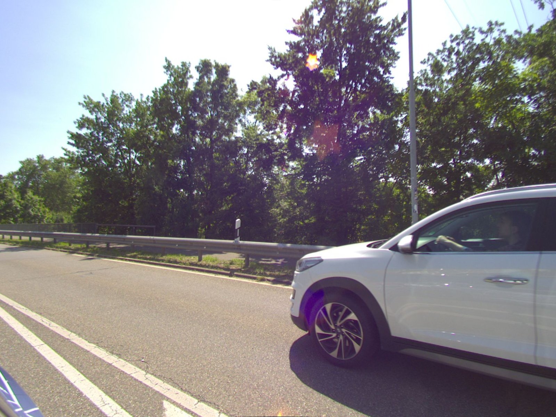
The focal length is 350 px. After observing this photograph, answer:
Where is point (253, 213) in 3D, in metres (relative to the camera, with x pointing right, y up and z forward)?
(-1.18, -0.26, 16.64)

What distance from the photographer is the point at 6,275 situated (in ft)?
31.9

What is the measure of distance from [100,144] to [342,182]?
1694cm

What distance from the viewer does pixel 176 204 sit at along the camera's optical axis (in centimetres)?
1967

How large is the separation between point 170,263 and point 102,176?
14.7 metres

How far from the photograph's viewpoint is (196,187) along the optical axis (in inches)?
724

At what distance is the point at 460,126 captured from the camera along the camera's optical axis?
10.3 m

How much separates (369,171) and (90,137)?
17.9 metres

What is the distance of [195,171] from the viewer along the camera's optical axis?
57.5 feet

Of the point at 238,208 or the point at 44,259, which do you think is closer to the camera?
the point at 44,259

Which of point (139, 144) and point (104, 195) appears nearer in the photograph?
point (139, 144)

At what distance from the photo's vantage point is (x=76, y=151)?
2239 centimetres

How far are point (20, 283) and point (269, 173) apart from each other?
9872mm

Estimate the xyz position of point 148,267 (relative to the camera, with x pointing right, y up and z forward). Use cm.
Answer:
(-391, -174, 1049)

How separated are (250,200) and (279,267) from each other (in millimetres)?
6269

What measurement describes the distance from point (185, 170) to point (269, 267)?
31.0 feet

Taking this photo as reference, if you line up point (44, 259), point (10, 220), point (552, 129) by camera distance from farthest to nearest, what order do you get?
point (10, 220) > point (44, 259) > point (552, 129)

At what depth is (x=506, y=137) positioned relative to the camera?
9.49 meters

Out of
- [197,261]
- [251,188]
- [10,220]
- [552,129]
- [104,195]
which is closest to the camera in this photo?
[552,129]

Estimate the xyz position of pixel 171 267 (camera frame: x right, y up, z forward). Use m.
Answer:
(-3.08, -1.65, 10.05)

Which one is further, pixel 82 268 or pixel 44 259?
pixel 44 259

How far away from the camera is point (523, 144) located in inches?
396

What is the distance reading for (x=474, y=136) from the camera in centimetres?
1187
